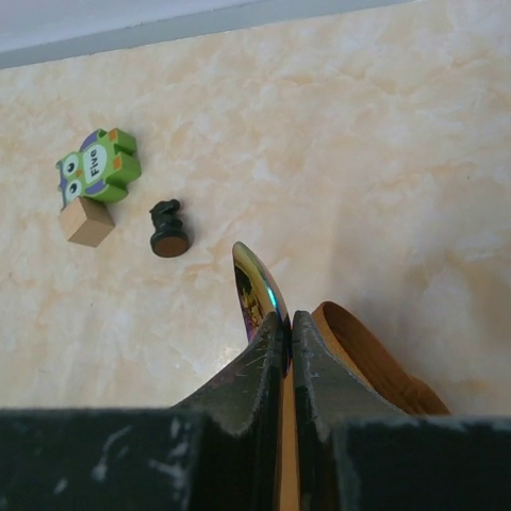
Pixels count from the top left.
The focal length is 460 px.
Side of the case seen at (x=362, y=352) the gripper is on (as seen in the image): left
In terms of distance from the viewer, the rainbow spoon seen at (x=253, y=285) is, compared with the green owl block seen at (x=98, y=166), closer.
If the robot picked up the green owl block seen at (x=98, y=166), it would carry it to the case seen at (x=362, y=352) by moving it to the right in the frame.
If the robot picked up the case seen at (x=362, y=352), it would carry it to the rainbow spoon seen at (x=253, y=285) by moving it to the left in the frame.
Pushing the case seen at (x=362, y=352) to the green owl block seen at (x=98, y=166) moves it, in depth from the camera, farther
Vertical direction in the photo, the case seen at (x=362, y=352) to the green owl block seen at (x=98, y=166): up.
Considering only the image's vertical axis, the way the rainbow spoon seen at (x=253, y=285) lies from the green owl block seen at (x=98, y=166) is down.
